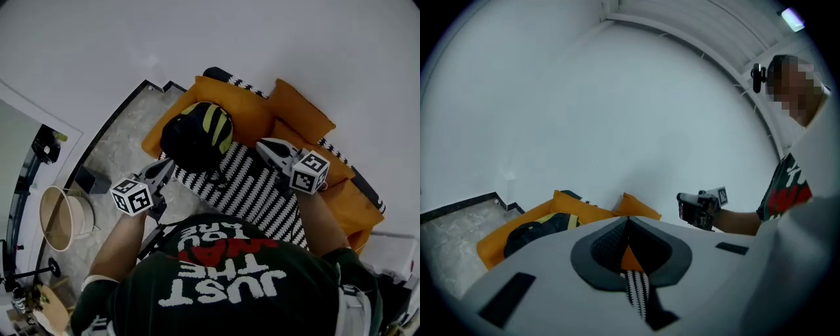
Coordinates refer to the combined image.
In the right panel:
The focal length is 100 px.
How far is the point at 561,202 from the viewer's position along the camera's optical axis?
499 millimetres

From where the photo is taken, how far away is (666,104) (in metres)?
0.656

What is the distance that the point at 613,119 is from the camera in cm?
65.3

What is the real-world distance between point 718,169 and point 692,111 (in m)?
0.537

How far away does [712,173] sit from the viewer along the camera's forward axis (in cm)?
68.6

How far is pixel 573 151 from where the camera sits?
64.7 cm

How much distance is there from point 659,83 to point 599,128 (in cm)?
61.4

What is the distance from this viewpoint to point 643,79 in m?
0.638

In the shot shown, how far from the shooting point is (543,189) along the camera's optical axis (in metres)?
0.640

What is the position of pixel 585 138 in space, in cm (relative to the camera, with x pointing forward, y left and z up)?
(64.7, 30.4, 20.7)

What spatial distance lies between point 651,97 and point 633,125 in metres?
0.289

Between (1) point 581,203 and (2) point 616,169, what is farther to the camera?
(2) point 616,169

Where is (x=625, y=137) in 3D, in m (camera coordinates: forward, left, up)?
(0.665, 0.024, 0.208)

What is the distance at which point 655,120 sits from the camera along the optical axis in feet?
2.169

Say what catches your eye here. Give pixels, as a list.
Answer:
- backpack (537,230)

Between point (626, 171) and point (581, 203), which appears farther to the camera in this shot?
point (626, 171)

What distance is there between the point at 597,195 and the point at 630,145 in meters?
0.423
